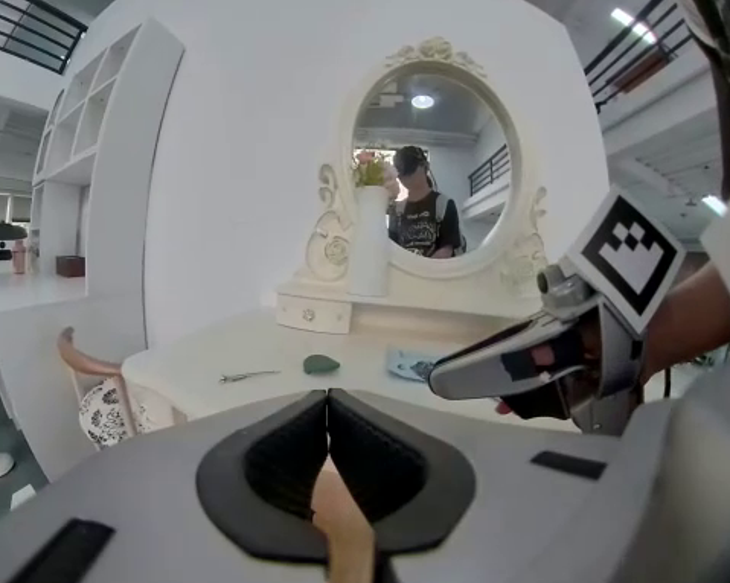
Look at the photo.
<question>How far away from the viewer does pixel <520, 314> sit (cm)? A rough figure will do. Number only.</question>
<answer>48</answer>
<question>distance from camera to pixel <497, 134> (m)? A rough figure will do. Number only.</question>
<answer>0.56</answer>
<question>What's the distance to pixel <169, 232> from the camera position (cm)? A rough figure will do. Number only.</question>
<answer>64</answer>
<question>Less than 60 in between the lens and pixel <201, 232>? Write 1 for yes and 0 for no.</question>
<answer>1</answer>
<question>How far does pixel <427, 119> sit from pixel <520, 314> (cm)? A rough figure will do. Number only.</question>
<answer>57</answer>
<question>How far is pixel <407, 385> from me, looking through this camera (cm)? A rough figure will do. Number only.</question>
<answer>32</answer>
